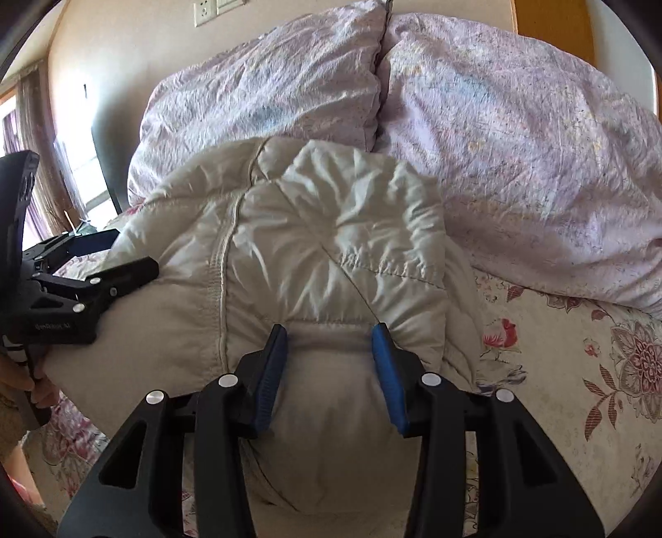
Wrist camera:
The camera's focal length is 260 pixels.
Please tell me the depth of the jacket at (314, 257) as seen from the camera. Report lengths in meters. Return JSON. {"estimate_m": 0.132}
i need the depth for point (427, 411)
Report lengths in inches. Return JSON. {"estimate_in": 2.5}
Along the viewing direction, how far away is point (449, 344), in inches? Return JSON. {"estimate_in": 4.6}
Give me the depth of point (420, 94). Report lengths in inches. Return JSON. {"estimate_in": 9.2}
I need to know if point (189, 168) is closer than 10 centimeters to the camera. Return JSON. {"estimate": false}
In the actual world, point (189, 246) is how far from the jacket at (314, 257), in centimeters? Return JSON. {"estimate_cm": 7.7}
